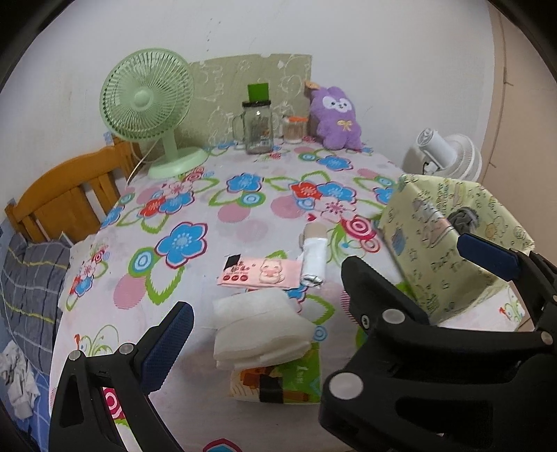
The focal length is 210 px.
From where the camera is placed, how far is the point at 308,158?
0.487 meters

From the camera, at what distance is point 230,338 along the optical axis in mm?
141

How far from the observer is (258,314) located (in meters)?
0.157

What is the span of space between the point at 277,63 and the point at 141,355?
692mm

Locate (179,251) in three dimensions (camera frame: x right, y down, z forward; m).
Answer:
(-0.140, 0.011, 0.275)

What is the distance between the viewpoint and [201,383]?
0.506 feet

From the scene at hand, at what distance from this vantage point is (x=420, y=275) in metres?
0.196

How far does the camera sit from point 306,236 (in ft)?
0.887

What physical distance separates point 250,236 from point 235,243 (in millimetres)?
23

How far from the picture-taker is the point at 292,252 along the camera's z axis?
0.268m

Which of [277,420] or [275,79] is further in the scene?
[275,79]

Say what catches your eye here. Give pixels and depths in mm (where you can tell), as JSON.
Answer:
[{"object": "pink pig-print pack", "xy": [257, 274], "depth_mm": 232}, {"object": "colourful flat packet", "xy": [278, 382], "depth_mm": 138}, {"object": "cardboard tube", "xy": [313, 257], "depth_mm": 237}, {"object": "wooden chair", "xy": [70, 194]}]

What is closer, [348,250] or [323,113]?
[348,250]

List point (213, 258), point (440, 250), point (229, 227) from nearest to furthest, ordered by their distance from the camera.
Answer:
point (440, 250), point (213, 258), point (229, 227)

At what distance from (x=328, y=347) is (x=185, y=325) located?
0.442 ft

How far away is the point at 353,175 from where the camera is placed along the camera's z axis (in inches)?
16.64

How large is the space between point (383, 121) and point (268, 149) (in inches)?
18.88

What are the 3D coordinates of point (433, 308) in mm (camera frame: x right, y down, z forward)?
(157, 68, 173)
